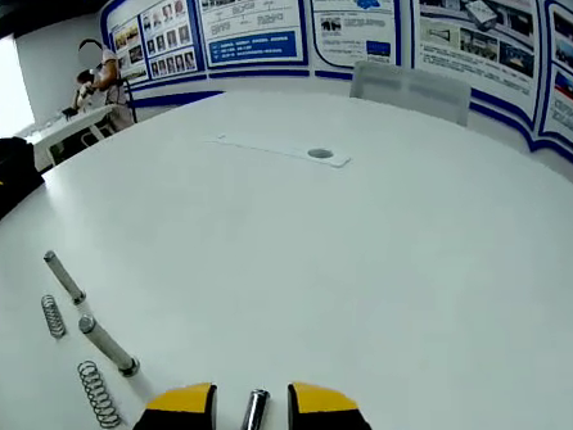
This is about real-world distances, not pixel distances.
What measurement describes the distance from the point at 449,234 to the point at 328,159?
211mm

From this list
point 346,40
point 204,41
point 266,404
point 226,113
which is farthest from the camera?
point 204,41

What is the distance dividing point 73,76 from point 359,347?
510.1 centimetres

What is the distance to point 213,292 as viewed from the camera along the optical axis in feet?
0.659

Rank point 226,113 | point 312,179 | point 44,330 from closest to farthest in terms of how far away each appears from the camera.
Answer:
1. point 44,330
2. point 312,179
3. point 226,113

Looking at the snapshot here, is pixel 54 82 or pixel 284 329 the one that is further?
pixel 54 82

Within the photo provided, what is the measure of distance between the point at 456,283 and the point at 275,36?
2.452 metres

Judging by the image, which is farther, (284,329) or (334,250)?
(334,250)

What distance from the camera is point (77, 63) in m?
2.970

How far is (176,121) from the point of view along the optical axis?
70.9 cm

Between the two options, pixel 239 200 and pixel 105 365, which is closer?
pixel 105 365

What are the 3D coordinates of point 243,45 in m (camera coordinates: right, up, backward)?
(-0.346, 1.653, -2.221)

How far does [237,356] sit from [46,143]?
7.359 feet

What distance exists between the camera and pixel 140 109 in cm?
368.5

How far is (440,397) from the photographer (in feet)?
0.404

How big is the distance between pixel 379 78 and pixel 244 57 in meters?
1.928

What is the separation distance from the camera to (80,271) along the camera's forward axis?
0.727ft

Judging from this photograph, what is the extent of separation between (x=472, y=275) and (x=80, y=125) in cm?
236.8

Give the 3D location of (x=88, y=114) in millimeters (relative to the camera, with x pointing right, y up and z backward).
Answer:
(-1554, 905, -1673)

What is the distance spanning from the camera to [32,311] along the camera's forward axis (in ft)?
0.564

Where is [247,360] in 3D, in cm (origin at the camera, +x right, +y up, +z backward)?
(-2.3, -9.2, -15.3)

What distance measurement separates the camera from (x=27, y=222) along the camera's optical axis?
0.326 meters

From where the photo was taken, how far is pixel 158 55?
2819mm
